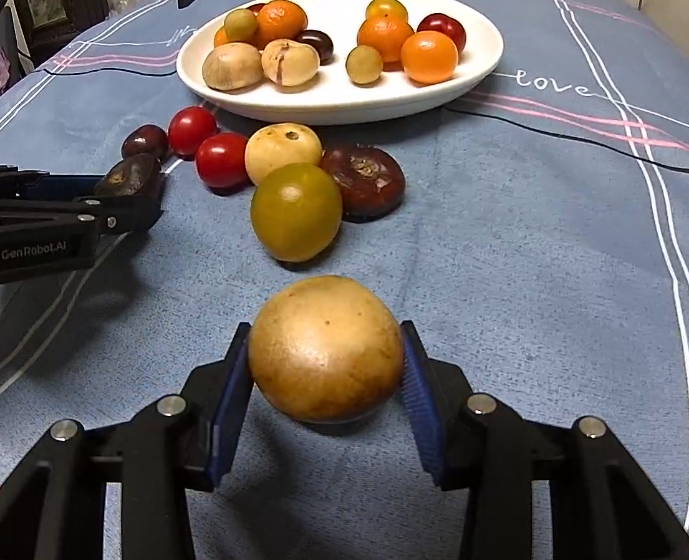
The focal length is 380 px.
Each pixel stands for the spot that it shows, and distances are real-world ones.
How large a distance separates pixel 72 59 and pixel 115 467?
52.4cm

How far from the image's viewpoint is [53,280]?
0.169 metres

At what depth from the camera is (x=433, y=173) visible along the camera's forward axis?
0.197m

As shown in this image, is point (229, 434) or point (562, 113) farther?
point (562, 113)

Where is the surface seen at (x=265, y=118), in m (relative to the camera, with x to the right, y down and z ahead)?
(-0.046, -0.093, 0.205)

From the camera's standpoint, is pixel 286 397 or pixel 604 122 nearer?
pixel 286 397

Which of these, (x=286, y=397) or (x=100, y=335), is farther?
(x=100, y=335)

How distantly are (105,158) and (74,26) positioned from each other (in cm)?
155.5

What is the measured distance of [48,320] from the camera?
15.5 cm

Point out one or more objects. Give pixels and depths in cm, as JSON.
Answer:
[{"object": "tan round fruit", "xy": [326, 347], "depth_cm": 9.8}, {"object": "blue tablecloth", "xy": [521, 265], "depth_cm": 16.1}]

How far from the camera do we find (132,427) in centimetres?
6.8

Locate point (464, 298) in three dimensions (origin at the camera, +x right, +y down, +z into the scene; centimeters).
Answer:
(4.9, 0.8, 15.4)

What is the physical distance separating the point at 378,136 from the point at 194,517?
212 millimetres

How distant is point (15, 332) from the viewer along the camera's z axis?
149 mm

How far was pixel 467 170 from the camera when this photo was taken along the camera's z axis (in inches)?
7.73

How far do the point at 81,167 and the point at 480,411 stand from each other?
28.4cm

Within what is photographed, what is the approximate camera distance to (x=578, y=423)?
0.233ft

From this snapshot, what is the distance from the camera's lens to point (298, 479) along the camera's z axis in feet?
0.384
